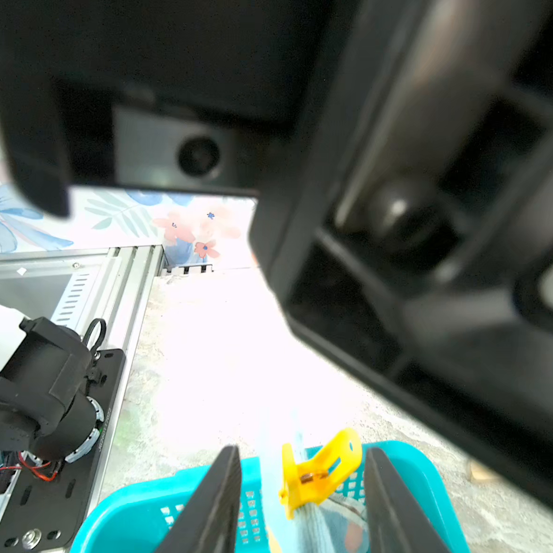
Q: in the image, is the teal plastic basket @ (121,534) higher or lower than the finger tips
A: Lower.
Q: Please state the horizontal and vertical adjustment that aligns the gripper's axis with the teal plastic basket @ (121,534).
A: Left: 5.5 inches and down: 6.7 inches.
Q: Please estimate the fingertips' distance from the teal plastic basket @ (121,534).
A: ~9.0 inches.
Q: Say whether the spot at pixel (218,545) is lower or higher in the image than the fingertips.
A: Lower.
